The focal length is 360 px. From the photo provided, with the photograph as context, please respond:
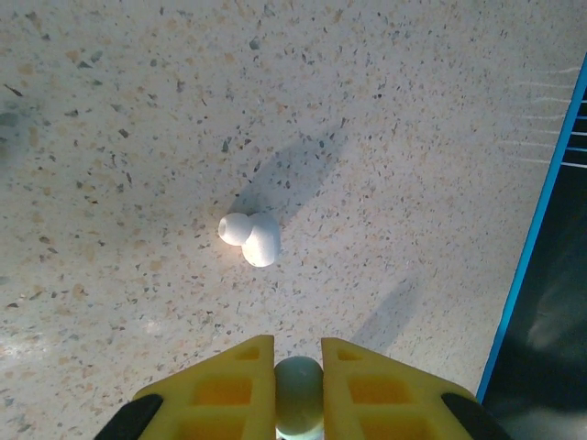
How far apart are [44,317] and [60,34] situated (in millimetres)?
79

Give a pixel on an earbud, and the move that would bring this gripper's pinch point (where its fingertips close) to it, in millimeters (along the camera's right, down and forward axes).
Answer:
[298,396], offset (-1, 4, -12)

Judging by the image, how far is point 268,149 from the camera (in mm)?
142

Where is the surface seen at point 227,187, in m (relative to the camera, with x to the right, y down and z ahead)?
(-0.025, -0.014, 0.134)

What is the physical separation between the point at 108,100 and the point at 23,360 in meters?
0.081

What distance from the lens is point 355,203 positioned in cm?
18.6

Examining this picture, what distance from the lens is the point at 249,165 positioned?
13.8cm

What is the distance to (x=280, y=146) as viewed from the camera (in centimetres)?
14.5

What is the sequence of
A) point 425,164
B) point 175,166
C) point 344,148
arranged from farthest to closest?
point 425,164
point 344,148
point 175,166

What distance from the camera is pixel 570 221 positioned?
0.431m

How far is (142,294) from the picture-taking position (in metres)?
0.124

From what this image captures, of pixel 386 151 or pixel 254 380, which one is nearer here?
pixel 254 380

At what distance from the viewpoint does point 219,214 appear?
0.444ft

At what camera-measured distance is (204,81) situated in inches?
4.63

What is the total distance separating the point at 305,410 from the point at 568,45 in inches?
15.69

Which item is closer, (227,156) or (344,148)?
(227,156)

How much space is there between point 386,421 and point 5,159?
4.17 inches

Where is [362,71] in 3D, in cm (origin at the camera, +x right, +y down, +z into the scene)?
(3.1, -7.0, 16.3)
